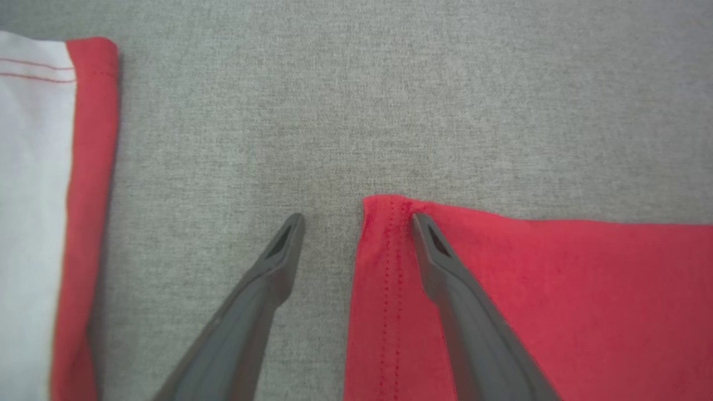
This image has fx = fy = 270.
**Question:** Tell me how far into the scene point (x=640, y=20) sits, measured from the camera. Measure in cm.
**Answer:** 11.7 centimeters.

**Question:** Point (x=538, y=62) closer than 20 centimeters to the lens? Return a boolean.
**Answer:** True

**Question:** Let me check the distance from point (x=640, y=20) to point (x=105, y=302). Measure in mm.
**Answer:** 253 millimeters.

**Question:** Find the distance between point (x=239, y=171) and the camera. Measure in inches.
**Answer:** 3.9 inches.

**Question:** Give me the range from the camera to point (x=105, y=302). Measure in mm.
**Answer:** 92 millimeters.

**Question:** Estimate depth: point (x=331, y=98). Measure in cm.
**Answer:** 10.6 centimeters.

